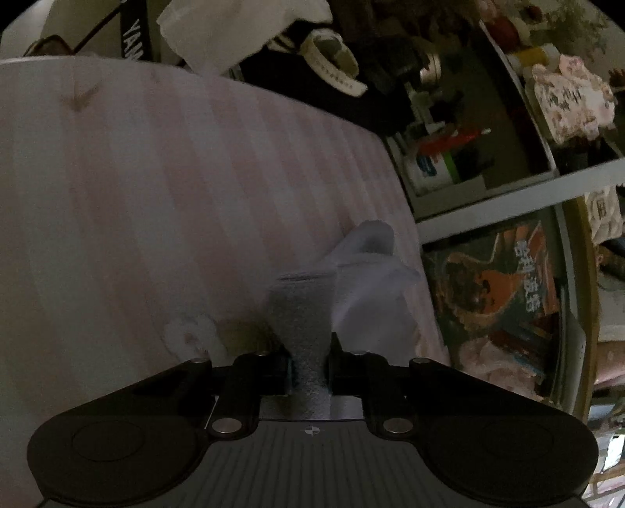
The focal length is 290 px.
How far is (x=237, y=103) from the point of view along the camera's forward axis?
18.9 cm

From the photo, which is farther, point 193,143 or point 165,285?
point 193,143

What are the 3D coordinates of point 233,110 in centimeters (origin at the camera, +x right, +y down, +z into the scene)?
(-5.8, -11.5, 18.3)

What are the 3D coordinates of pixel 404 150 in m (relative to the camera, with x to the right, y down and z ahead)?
(0.183, -0.238, 0.532)

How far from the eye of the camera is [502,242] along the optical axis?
1.358 feet

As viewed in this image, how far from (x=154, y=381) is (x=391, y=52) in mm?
418

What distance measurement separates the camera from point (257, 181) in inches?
7.44

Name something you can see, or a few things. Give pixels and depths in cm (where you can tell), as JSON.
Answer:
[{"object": "cluttered shelf", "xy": [488, 219], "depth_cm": 42.3}, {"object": "pink checked mat", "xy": [156, 195], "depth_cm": 12.6}, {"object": "pale blue-grey garment", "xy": [371, 297]}]

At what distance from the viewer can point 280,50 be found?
237 mm

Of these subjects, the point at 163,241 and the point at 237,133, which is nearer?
the point at 163,241

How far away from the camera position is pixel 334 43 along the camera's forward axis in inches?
10.66

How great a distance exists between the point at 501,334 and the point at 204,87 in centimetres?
66.4

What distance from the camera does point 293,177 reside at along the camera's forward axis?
0.224 m

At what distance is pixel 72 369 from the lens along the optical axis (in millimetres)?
77

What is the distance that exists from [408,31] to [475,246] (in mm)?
351

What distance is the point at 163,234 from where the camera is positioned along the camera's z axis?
0.412 ft

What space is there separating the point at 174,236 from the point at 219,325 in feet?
0.163

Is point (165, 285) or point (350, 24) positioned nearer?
point (165, 285)
